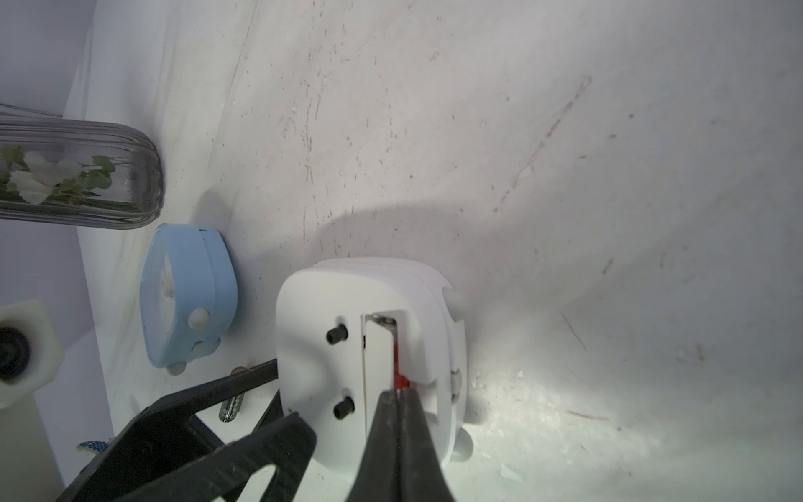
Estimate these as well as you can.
I need the approach-axis distance from the fingertips to the blue alarm clock at x=186, y=295.
A. 134mm B. 92mm
B. 92mm
Which side would I find the blue alarm clock at x=186, y=295 on relative to my fingers, left or right?
A. right B. left
B. left
